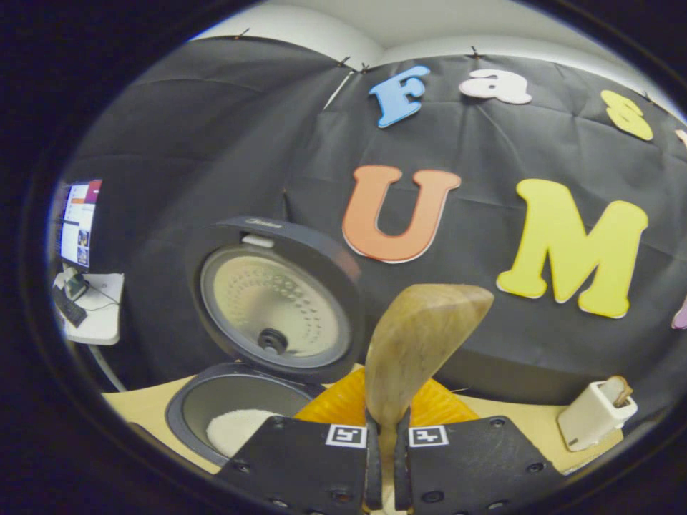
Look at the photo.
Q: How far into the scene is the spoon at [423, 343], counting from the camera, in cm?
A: From where the picture was taken, the spoon at [423, 343] is about 6.6 centimetres away.
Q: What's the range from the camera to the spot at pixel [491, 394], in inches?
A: The distance from the camera to the spot at pixel [491, 394] is 16.5 inches.
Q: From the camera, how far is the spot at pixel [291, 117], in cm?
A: The spot at pixel [291, 117] lies at roughly 75.8 centimetres from the camera.
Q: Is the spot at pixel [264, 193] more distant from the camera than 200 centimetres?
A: no
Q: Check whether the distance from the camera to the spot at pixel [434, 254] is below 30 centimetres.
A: no
